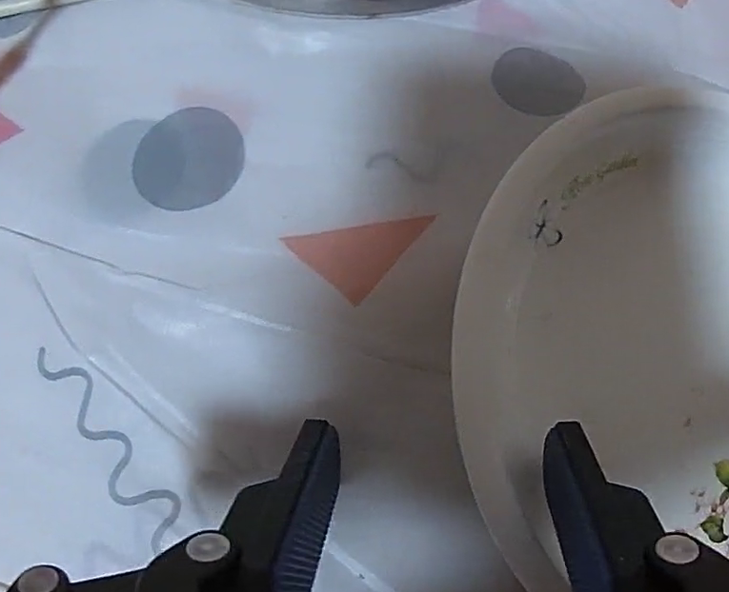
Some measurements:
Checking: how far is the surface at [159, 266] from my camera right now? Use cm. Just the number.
13.5
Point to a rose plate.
[690, 340]
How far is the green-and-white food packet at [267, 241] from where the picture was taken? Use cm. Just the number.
can't see any green-and-white food packet
